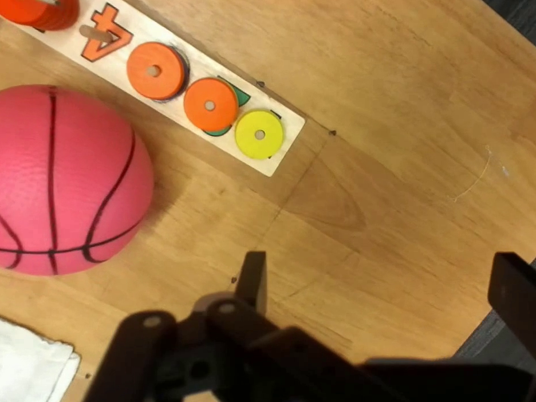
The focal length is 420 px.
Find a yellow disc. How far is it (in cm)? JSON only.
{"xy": [260, 145], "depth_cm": 31.4}
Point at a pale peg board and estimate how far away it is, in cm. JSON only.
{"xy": [290, 131], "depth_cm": 32.3}
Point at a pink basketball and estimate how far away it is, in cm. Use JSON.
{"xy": [47, 181], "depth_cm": 22.3}
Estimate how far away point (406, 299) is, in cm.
39.4
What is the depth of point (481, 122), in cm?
34.7
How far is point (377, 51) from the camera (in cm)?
32.2
